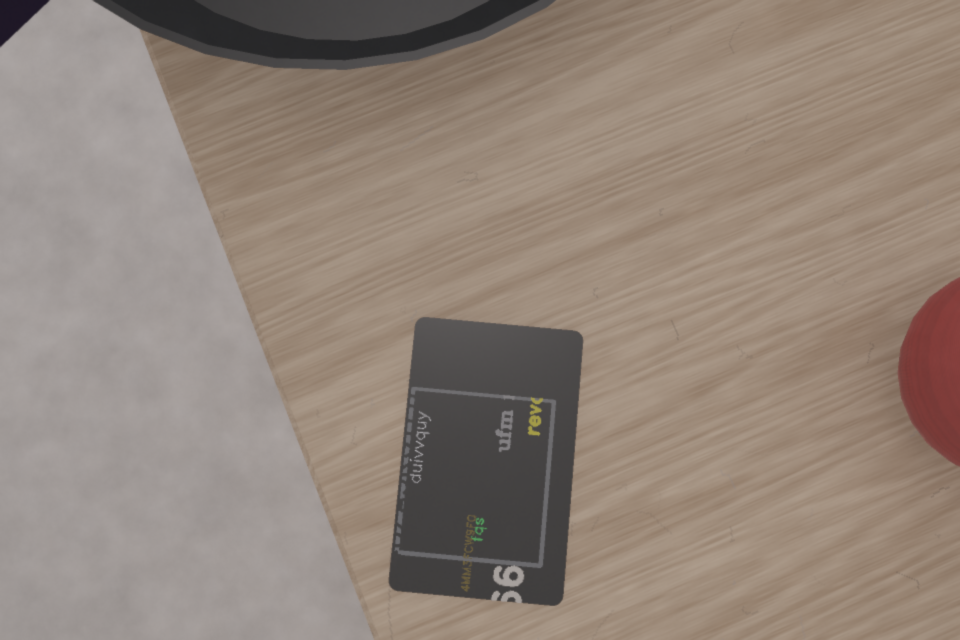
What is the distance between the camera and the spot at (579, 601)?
I'd estimate 363 millimeters.
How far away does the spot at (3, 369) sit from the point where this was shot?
Somewhere near 1258 millimeters.
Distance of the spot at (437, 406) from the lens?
The spot at (437, 406) sits about 373 millimeters away.
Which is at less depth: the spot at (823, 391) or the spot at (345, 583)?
The spot at (823, 391) is closer to the camera.
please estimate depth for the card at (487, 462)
Estimated at 370 millimeters.
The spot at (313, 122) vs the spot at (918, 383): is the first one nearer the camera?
No.
